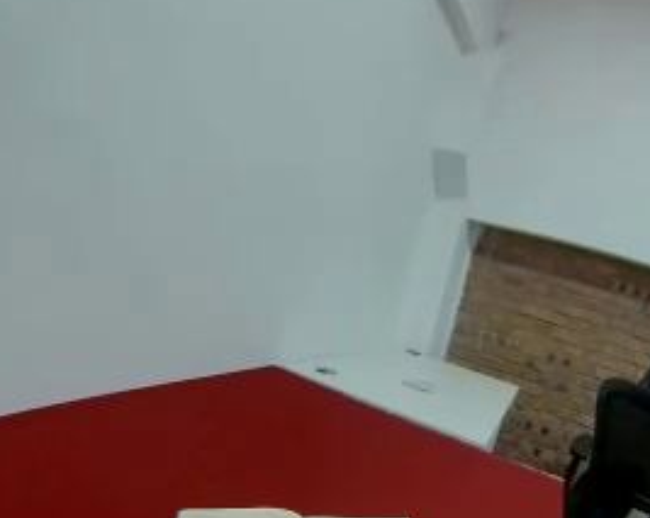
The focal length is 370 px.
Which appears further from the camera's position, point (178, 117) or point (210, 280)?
point (210, 280)

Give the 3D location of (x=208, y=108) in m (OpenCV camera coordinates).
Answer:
(-0.231, -0.298, 0.767)

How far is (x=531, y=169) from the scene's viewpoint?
153.9cm

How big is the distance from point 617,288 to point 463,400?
1.023 meters

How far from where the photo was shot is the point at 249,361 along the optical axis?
0.947m

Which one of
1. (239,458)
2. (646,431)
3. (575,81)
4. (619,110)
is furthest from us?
(575,81)

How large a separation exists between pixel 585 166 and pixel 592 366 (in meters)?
0.920

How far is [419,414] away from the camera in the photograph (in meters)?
0.821

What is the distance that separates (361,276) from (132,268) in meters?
0.785

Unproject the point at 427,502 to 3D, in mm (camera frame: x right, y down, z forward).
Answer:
(138, 357, 448)

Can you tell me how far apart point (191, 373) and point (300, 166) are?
56.1 cm

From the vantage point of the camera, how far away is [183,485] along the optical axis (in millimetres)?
430

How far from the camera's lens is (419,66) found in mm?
1350

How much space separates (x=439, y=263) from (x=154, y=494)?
4.768ft

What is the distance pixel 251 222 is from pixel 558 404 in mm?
1515

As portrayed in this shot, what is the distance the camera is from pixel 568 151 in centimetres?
146.2

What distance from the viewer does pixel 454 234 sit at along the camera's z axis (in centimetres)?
162.4

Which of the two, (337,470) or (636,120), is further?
(636,120)

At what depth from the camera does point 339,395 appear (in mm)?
880

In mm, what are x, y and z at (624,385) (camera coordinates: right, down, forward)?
(807, 298, 742)

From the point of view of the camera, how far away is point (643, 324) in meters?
1.244

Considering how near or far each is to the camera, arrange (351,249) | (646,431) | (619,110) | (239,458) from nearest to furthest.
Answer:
1. (239,458)
2. (646,431)
3. (351,249)
4. (619,110)

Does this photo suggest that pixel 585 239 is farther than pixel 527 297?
No
